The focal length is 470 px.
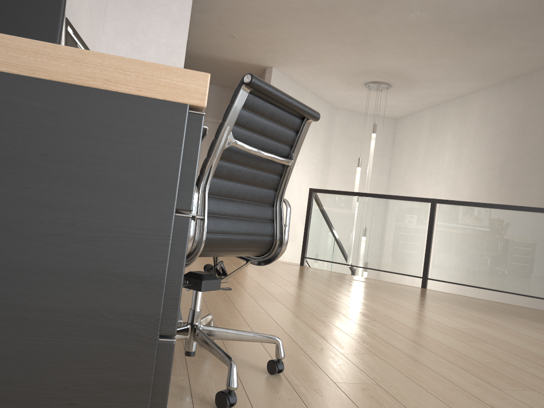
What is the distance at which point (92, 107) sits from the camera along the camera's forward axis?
0.54 meters

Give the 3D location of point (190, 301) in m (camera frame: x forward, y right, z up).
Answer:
(2.91, -0.50, -0.60)

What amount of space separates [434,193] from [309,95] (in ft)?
8.35

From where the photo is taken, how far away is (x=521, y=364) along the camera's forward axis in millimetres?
2382

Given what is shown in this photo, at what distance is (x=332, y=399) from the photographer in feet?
5.20

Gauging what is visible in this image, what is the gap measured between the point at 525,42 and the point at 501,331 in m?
3.23

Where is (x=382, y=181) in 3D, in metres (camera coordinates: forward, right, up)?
(8.89, 2.09, 0.43)

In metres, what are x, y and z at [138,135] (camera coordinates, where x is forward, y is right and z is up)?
(0.55, -0.16, 0.08)

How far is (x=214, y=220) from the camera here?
1.48 m

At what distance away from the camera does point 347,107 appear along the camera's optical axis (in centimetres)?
852

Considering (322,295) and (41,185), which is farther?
(322,295)

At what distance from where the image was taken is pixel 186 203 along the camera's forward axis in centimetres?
57

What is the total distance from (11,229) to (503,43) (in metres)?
5.52

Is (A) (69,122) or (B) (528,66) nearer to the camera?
(A) (69,122)

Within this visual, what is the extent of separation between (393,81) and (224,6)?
287 centimetres

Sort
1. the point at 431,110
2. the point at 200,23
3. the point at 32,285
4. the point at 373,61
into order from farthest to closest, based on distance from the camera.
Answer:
the point at 431,110
the point at 373,61
the point at 200,23
the point at 32,285

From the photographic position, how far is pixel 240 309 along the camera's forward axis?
284 centimetres

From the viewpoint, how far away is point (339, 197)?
19.2 ft

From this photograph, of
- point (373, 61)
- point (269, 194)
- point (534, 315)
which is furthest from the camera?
point (373, 61)

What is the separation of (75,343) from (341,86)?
7.15 m

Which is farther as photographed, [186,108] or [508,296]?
[508,296]

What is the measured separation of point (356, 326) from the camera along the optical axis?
277cm

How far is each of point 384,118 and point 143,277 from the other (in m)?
8.81
